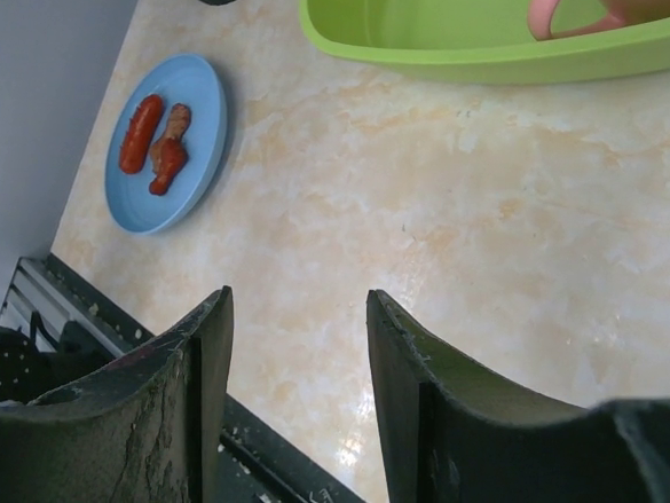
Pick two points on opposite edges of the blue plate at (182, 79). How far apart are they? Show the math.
Physical size ~ 19.6 cm
Opposite edges: (137, 233), (197, 55)
Apparent size = sqrt((197 - 137)**2 + (233 - 55)**2) = 188 px
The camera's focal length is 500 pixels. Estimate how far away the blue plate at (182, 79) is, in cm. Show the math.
Distance from the camera = focal length * physical size / apparent size = 500 * 19.6 / 188 = 52.1 cm
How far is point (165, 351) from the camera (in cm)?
9.5
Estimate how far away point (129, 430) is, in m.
0.061
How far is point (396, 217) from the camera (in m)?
0.352
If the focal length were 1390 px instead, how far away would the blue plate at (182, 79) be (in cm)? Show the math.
Distance from the camera = focal length * physical size / apparent size = 1390 * 19.6 / 188 = 144.9 cm
